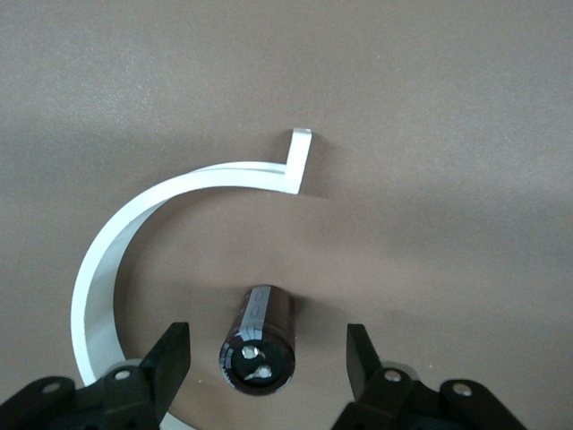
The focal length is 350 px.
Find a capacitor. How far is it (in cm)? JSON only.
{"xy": [258, 340], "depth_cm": 13.0}
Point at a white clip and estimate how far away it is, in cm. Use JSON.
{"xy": [115, 259], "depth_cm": 16.6}
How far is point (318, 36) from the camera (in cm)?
15.2
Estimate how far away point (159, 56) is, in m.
0.156
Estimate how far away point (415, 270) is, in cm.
17.0
